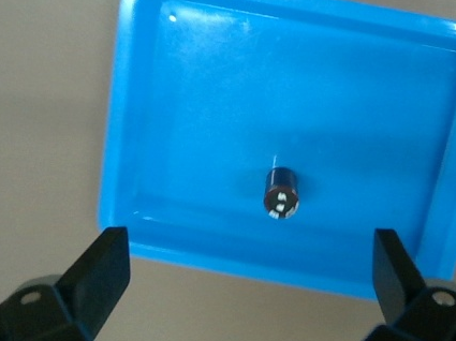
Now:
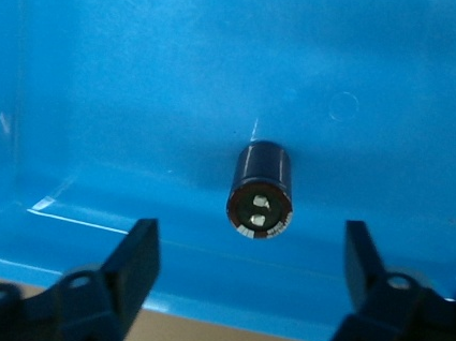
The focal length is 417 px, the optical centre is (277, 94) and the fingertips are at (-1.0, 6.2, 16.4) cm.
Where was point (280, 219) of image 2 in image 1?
[292, 206]
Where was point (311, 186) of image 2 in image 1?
[309, 192]
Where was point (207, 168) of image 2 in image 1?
[248, 184]
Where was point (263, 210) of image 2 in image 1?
[283, 201]
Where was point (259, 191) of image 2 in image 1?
[280, 191]
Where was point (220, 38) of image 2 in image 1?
[254, 110]
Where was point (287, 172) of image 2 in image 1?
[294, 182]
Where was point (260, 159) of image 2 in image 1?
[279, 175]
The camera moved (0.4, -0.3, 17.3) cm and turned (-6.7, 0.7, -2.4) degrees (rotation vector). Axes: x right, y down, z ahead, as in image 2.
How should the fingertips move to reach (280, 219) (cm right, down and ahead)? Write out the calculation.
Match in image 1: (292, 206)
Lens distortion: small
Without the rotation = (292, 206) rotated by (6.7, -0.7, 2.4) degrees = (283, 155)
Parallax in y = 155 − 219 = -64 px
Pixels from centre = 155 − 94 = 61 px
Depth = (focal length × move down − pixels from centre × move ahead) / parallax = (417 × (-0.3) − 61 × 17.3) / (-64) = (-125.1 − 1055.3) / (-64) = -1180.4 / (-64) = 18.4 cm
Right of the camera = (x − centre x) × depth / focal length = (280 − 277) × 18.4 / 417 = 0.1 cm
Down from the camera = (y − centre y) × depth / focal length = (219 − 94) × 18.4 / 417 = 5.5 cm
From the fingertips = (right, down, depth) − fingertips = (0.1, 5.5, 18.4) − (-1.0, 6.2, 16.4) = (1.1, -0.7, 2.0) cm
If I closed now, would that point be between the fingertips? no
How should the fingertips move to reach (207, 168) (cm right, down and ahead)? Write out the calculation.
Match in image 1: (248, 184)
Lens distortion: small
Without the rotation = (248, 184) rotated by (6.7, -0.7, 2.4) degrees = (241, 133)
Parallax in y = 133 − 168 = -35 px
Pixels from centre = 133 − 94 = 39 px
Depth = (focal length × move down − pixels from centre × move ahead) / parallax = (417 × (-0.3) − 39 × 17.3) / (-35) = (-125.1 − 674.7) / (-35) = -799.8 / (-35) = 22.9 cm
Right of the camera = (x − centre x) × depth / focal length = (207 − 277) × 22.9 / 417 = -3.8 cm
Down from the camera = (y − centre y) × depth / focal length = (168 − 94) × 22.9 / 417 = 4.1 cm
From the fingertips = (right, down, depth) − fingertips = (-3.8, 4.1, 22.9) − (-1.0, 6.2, 16.4) = (-2.8, -2.1, 6.5) cm
If I closed now, would that point be between the fingertips? no
